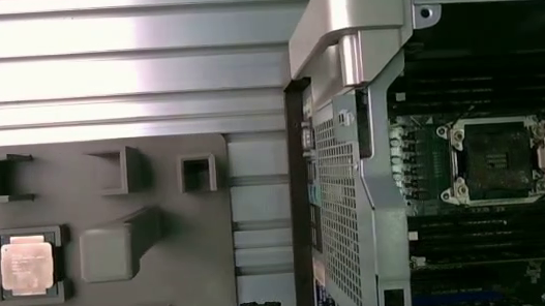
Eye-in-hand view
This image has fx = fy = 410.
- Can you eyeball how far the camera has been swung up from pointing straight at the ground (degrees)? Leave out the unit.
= 7
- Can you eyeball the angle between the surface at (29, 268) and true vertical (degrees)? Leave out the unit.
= 88
